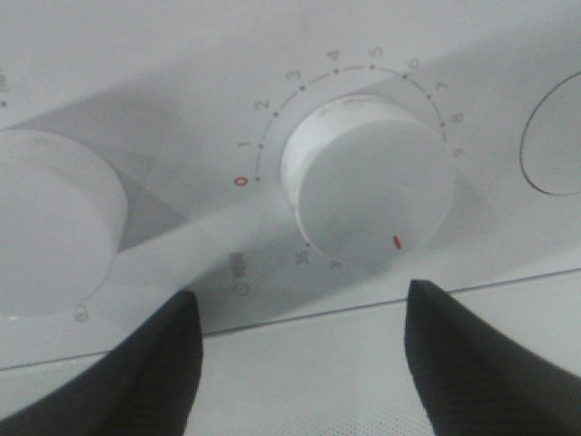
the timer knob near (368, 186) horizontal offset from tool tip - 1.1 cm to the right
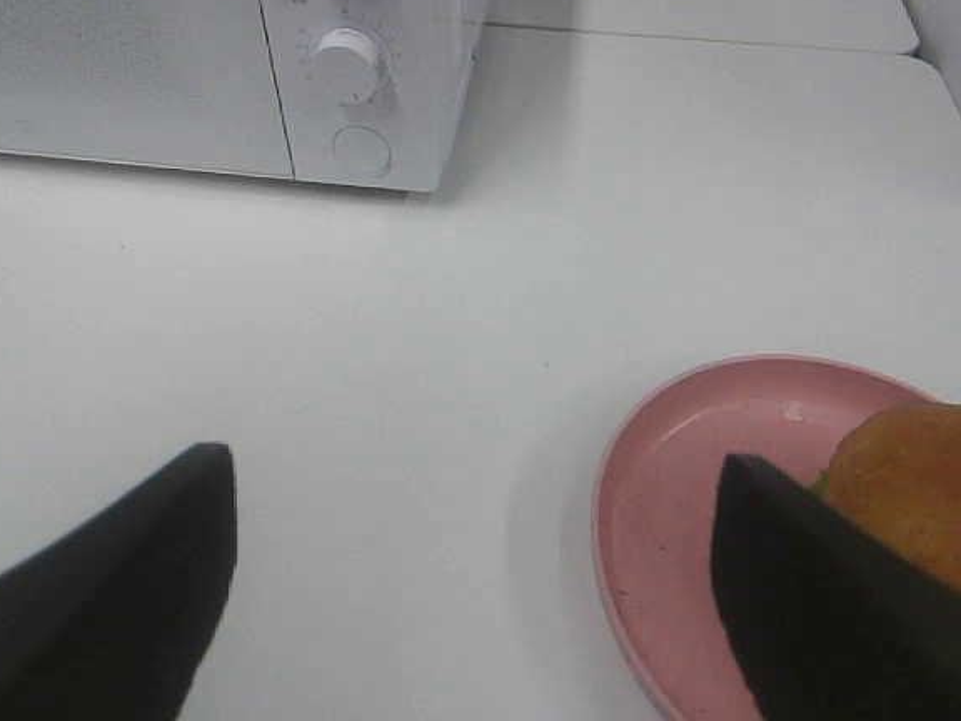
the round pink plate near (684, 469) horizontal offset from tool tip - 9.6 cm to the right
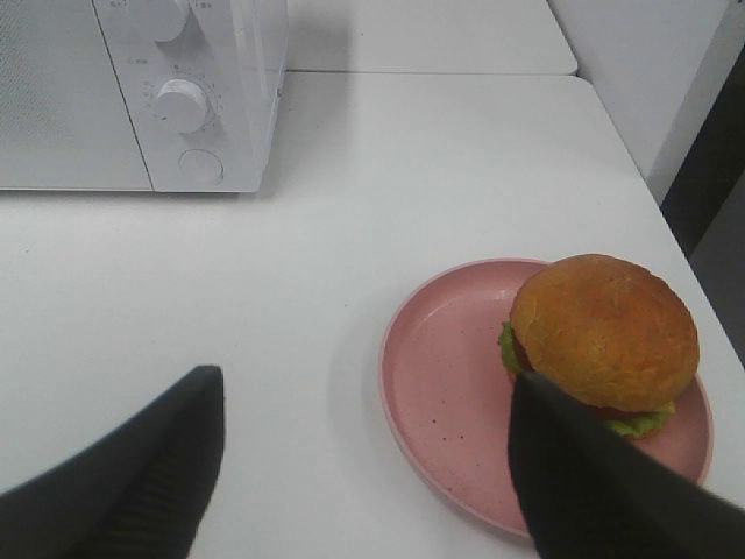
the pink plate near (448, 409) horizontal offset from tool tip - 4.7 cm to the right
